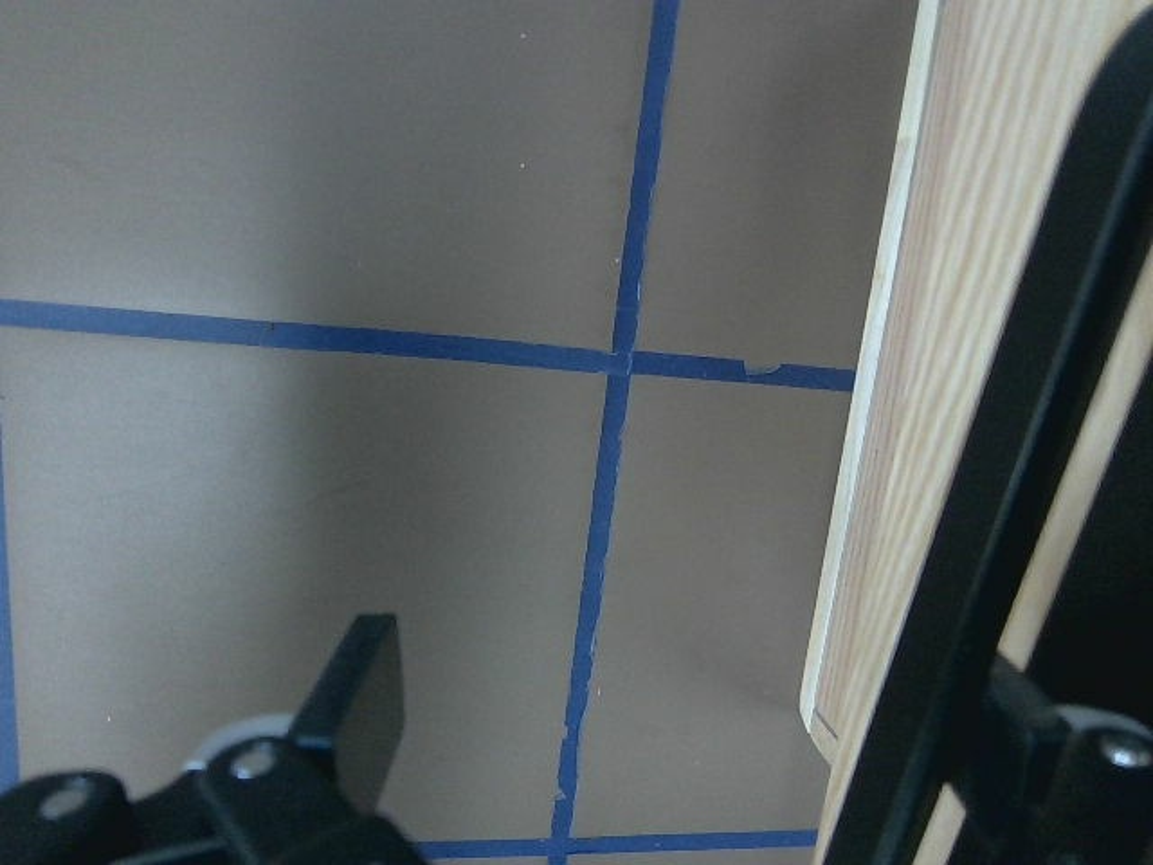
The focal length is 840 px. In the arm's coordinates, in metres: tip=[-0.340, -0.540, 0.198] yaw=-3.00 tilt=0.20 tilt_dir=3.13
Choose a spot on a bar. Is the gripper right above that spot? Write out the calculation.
Bar: at (1027, 449)
Spot straight below the gripper: (537, 415)
Gap right in the image: about 0.034 m
Gap up in the image: about 0.048 m (measured parallel to the ground, though from here the point appears below the landing spot)
Image right, in the arm's axes = (cos(yaw), sin(yaw)) = (cos(-3.00), sin(-3.00)) = (-0.990, -0.141)
Image up, in the arm's axes = (-sin(yaw), cos(yaw)) = (0.141, -0.990)
Move = gap right * image right + gap up * image up = 0.034 * (-0.990, -0.141) + 0.048 * (0.141, -0.990) = (-0.027, -0.052) m
Goal = tip + move = (-0.340, -0.540) + (-0.027, -0.052) = (-0.367, -0.592) m
Length of the move = sqrt((-0.027)^2 + (-0.052)^2) = 0.059 m
Lined up (within 0.02 m)? 0.059 >= 0.02, so no
